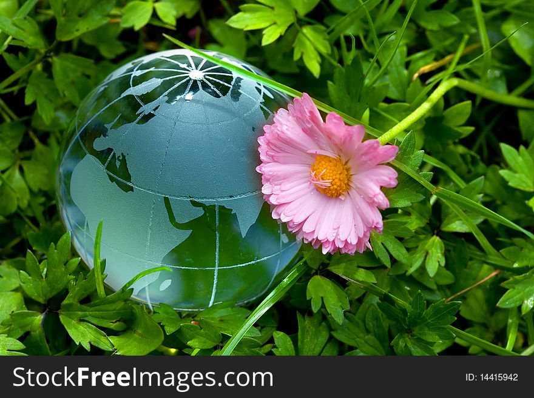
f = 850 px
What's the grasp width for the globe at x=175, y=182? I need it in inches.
About 2.5 in.
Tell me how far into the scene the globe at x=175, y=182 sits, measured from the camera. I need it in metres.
About 0.204 m.
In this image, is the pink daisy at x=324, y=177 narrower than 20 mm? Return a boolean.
False
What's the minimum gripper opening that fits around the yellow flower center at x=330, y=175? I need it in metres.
About 0.011 m.
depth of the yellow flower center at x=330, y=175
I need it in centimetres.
About 20.7 cm.
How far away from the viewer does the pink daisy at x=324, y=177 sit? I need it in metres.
About 0.207 m.
